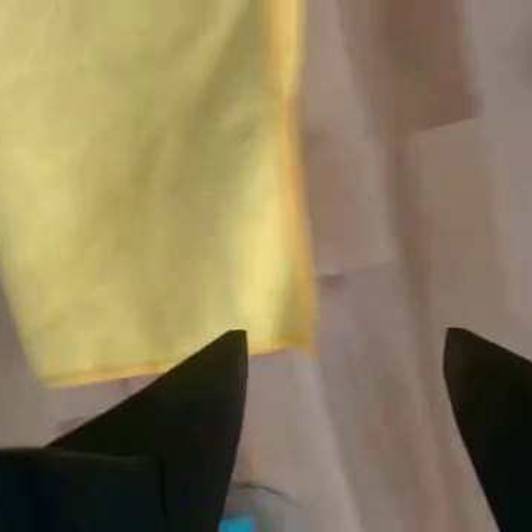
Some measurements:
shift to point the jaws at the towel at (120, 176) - 89 mm to the left, then 20 mm up
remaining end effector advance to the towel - 106 mm
